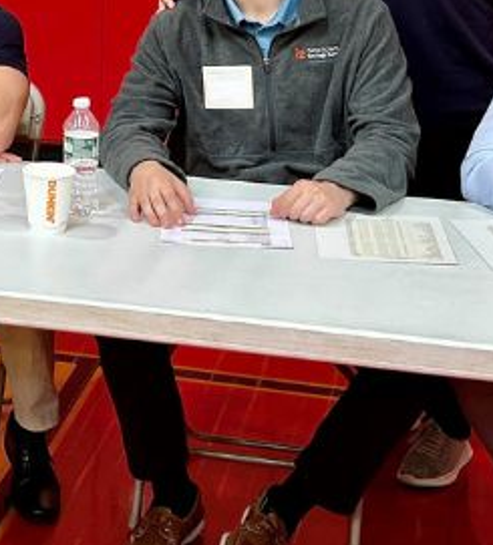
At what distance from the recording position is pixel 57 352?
3108mm

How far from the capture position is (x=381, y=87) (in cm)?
214

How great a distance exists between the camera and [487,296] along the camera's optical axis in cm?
152

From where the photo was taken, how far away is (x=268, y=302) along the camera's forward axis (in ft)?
4.86

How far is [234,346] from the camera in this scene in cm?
143

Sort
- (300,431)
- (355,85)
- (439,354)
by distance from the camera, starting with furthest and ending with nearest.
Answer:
(300,431), (355,85), (439,354)

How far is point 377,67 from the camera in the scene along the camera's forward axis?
2.15 metres

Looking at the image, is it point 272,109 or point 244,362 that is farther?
point 244,362

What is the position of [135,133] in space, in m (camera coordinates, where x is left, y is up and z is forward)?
(0.21, 0.26, 2.13)

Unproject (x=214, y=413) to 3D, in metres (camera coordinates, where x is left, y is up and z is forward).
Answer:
(0.07, -0.34, 2.79)

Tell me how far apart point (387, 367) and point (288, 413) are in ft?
4.72

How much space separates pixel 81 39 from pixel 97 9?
15 cm

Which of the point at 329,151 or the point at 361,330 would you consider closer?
the point at 361,330

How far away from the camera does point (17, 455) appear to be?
7.75ft

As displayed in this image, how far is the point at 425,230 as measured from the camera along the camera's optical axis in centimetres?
185

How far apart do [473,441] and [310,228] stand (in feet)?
3.40

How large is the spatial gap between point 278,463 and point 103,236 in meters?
0.87

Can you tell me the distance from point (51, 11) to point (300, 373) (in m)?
2.49

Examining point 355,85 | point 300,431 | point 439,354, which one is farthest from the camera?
point 300,431

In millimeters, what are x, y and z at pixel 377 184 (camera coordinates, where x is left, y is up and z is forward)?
(-230, 155, 1978)

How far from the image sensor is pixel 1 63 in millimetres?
2478

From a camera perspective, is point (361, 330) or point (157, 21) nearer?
point (361, 330)

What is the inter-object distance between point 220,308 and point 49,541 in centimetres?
99
